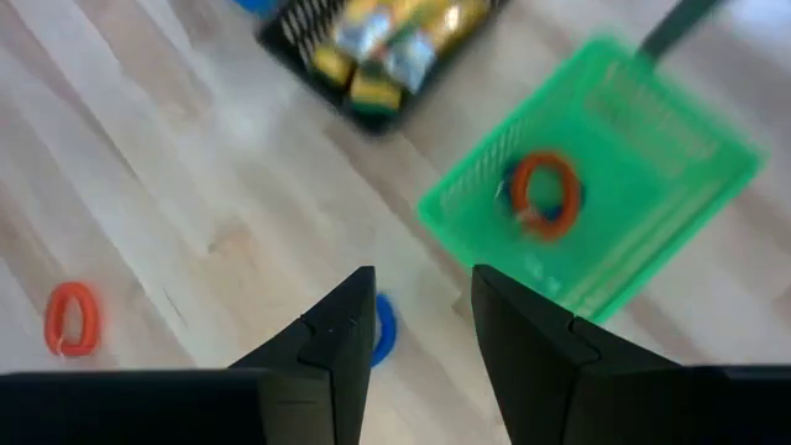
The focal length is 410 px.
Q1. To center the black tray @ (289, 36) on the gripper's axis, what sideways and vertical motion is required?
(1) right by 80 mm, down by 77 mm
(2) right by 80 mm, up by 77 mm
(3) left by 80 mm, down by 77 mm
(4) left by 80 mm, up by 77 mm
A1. 4

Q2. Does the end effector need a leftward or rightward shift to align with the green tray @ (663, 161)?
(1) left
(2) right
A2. 2

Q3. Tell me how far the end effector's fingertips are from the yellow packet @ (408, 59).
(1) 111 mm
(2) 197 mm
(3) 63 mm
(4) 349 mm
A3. 2

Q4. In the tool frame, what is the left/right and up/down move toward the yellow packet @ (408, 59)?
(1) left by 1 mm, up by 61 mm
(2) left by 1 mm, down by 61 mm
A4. 1

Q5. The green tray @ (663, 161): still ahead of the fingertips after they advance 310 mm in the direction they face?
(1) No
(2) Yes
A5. 1

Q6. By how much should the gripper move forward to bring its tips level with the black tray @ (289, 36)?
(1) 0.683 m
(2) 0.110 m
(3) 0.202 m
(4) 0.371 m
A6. 3

